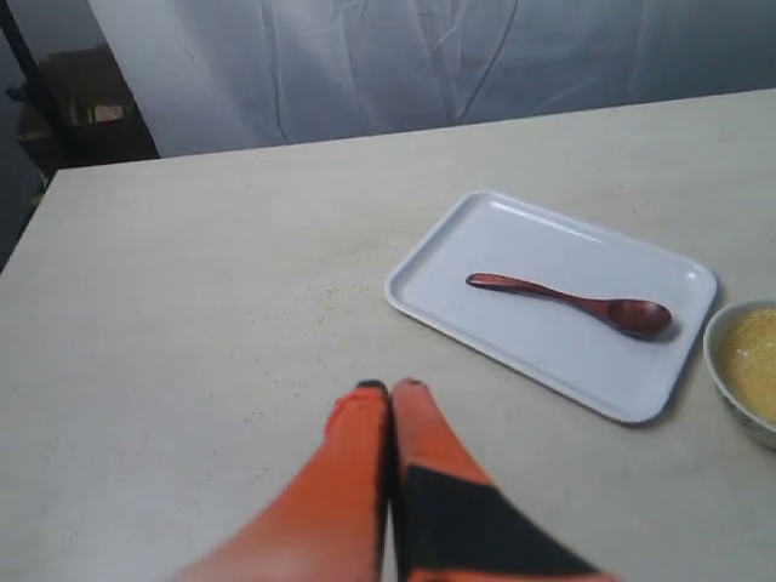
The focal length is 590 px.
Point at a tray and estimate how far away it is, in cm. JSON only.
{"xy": [618, 375], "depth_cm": 48.9}
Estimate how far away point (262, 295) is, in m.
0.596
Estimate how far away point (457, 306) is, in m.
0.557
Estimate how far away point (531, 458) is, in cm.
45.2
